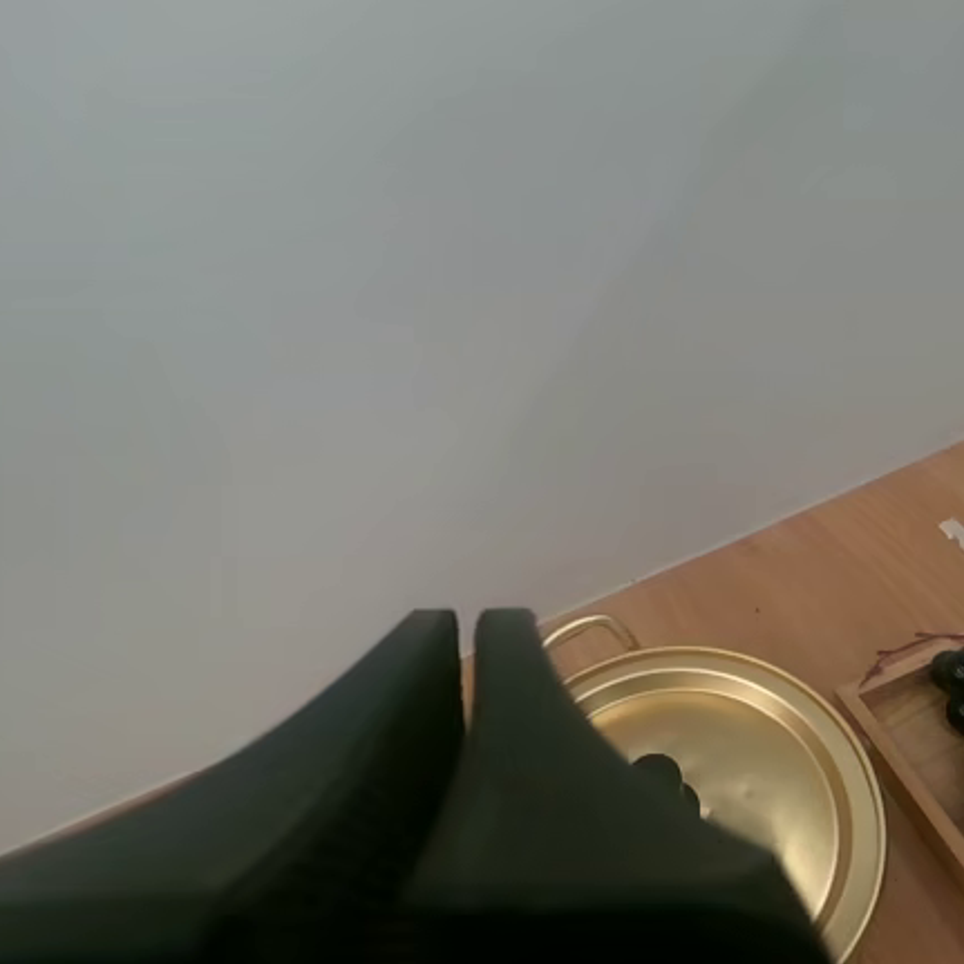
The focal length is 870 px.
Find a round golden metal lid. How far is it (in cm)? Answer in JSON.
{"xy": [777, 772], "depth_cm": 35.4}
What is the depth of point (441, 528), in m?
0.49
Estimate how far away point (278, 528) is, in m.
0.46
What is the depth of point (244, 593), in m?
0.47
